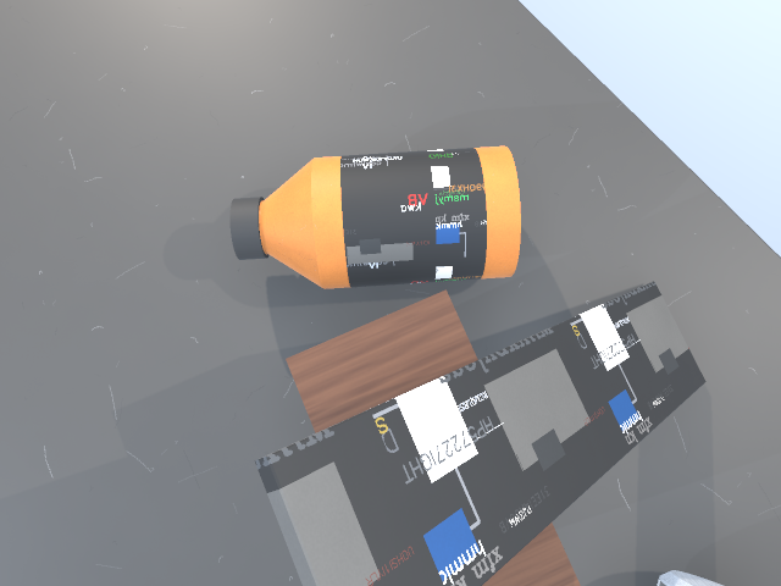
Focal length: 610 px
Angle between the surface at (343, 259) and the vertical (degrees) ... 43
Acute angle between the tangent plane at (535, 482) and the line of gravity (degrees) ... 48
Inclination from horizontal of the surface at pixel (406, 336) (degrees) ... 0
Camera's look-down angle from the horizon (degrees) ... 81
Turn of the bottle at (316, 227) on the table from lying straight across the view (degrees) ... 4
